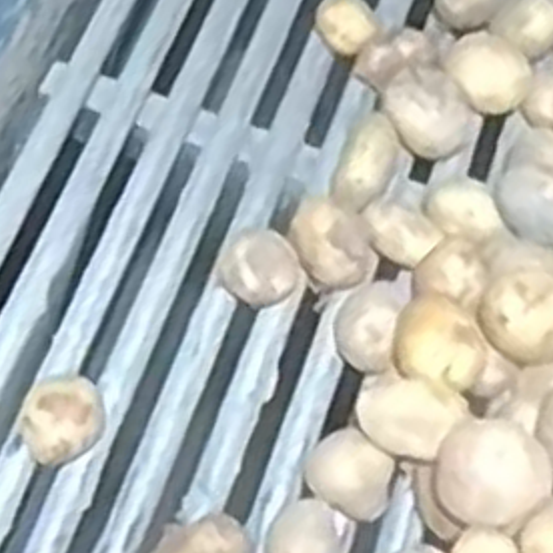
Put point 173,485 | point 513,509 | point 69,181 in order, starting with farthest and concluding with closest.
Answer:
point 69,181 > point 173,485 > point 513,509

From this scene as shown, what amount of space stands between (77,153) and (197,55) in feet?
0.333

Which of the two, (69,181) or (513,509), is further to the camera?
(69,181)

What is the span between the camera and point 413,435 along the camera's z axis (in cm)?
58.2

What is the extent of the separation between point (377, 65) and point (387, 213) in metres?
0.099

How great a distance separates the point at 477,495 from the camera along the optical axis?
55.9cm

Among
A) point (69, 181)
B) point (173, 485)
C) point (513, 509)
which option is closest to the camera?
point (513, 509)

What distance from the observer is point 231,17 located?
0.768 meters

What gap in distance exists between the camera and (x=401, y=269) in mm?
675

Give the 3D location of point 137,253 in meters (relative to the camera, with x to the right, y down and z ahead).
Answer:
(-0.076, -0.013, 0.684)

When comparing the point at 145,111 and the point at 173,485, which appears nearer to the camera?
the point at 173,485

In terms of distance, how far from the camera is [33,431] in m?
0.591

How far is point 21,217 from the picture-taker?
0.684 m

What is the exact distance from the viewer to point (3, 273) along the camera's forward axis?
661 millimetres

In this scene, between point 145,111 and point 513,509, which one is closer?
point 513,509

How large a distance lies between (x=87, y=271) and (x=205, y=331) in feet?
0.239

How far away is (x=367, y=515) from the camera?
0.597 m

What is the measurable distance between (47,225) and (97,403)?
125mm

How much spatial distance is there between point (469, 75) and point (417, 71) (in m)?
0.031

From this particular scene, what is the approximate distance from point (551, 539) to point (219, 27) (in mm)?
373

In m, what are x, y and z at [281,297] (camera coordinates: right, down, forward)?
(0.002, 0.011, 0.664)

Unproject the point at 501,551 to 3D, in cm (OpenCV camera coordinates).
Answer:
(9.7, 11.9, 56.1)

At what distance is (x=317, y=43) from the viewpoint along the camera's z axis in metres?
0.763
